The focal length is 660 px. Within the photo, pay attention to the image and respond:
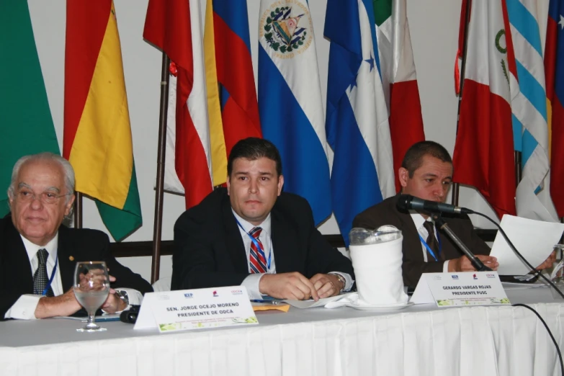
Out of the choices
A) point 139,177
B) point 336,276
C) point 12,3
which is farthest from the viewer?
point 139,177

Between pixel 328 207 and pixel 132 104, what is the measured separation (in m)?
1.49

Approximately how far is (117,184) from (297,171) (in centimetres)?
120

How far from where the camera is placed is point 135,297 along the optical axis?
259 cm

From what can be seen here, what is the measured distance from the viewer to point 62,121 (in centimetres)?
415

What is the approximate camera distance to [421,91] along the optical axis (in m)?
5.60

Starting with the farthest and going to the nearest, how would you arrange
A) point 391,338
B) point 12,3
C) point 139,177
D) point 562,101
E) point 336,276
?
point 562,101
point 139,177
point 12,3
point 336,276
point 391,338

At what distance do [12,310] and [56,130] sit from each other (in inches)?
86.5

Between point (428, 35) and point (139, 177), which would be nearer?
point (139, 177)

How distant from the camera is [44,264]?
2.71 meters

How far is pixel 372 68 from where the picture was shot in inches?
184

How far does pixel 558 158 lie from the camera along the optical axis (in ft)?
17.5

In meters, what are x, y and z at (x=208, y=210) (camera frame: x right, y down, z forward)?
(-0.34, 0.11, 3.07)

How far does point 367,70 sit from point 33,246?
2.73m

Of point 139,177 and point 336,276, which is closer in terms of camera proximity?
point 336,276

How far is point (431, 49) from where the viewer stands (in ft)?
18.5

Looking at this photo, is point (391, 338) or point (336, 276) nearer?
point (391, 338)

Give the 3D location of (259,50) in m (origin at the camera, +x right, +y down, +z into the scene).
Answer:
(-0.15, -0.94, 4.46)

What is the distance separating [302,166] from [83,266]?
2624mm

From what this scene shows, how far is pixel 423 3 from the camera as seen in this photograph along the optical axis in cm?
564

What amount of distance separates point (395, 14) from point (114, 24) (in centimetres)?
209

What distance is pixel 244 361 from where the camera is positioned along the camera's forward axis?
1.81m

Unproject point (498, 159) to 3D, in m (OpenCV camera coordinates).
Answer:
(1.63, -0.21, 4.95)
